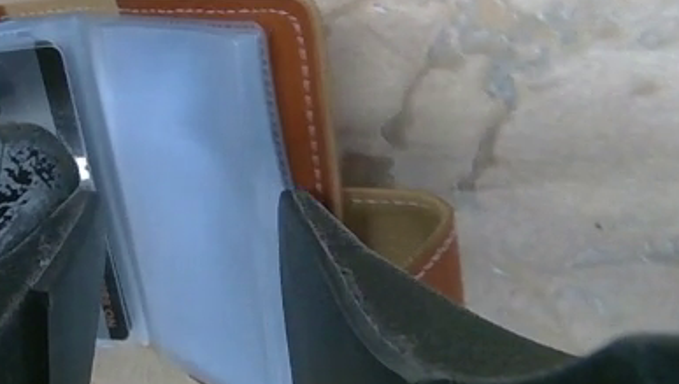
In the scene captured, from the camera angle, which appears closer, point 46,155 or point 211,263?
point 46,155

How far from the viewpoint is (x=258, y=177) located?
0.157 meters

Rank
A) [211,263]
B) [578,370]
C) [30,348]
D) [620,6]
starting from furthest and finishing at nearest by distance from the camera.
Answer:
1. [211,263]
2. [620,6]
3. [30,348]
4. [578,370]

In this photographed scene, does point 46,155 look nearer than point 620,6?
Yes

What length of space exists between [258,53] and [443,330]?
74 millimetres

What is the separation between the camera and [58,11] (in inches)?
6.90

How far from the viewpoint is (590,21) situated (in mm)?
160

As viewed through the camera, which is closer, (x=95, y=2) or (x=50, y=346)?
(x=50, y=346)

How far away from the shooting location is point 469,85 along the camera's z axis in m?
0.171

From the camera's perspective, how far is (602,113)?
6.57 inches

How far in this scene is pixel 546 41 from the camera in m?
0.163

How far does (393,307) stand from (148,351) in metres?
0.152

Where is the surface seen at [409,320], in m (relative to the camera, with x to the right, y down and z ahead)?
(0.007, 0.014, 0.088)

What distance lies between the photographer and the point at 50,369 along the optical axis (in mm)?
92

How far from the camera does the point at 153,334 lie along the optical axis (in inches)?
8.07

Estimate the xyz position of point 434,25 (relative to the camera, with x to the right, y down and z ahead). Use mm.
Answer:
(20, -36, 167)

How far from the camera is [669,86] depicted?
6.37 inches

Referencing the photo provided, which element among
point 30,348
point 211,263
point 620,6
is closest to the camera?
point 30,348

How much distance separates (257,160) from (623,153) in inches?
2.98

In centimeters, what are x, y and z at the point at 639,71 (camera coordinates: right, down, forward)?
(5.8, -2.4, 16.2)

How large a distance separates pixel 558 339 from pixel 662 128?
0.055 meters

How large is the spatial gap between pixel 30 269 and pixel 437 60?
0.338ft

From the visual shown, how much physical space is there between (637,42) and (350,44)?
0.187 feet
